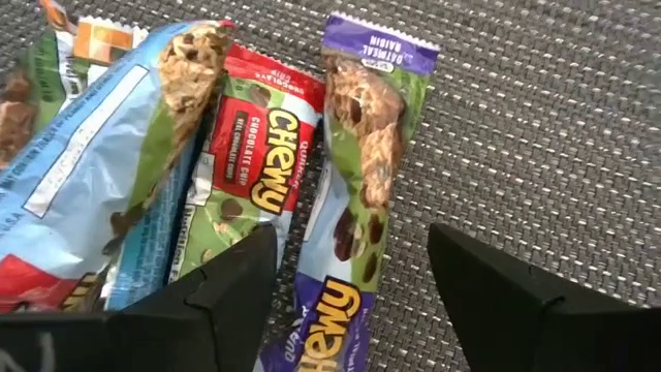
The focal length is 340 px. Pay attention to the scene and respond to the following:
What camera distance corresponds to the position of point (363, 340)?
0.312 feet

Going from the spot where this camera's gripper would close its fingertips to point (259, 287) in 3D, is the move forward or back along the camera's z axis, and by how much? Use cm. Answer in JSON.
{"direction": "back", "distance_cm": 2.5}

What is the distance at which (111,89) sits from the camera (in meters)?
0.09

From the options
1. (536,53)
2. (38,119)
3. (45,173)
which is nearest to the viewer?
(45,173)

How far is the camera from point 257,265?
8.2cm

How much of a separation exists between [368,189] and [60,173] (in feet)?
0.26

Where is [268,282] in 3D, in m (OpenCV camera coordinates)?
(-0.016, 0.027, 0.092)

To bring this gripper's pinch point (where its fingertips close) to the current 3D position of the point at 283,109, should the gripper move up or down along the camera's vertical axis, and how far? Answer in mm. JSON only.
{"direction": "up", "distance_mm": 43}

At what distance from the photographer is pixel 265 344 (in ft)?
0.33

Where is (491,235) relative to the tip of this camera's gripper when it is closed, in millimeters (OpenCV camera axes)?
(47, -1, 10)

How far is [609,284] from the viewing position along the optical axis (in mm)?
116

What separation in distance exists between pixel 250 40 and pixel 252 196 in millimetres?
64

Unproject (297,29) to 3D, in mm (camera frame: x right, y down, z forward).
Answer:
(-12, -60, 130)

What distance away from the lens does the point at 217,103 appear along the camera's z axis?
4.03 inches

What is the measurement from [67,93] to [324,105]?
8.2 centimetres

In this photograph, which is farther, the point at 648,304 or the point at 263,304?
the point at 648,304

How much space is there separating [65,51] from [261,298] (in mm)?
98

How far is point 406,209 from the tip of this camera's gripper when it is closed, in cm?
2.3

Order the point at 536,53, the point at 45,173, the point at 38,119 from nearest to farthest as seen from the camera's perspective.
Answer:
the point at 45,173 < the point at 38,119 < the point at 536,53

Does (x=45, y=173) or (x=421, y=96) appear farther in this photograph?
(x=421, y=96)

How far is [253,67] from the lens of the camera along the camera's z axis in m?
0.11

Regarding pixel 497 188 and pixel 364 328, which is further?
pixel 497 188

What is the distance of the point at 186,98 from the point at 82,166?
0.102ft

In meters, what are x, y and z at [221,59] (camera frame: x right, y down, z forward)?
(-0.031, -0.036, 0.096)

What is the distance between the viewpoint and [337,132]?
0.347ft

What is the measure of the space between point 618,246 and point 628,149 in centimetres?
3.6

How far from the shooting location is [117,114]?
3.42 inches
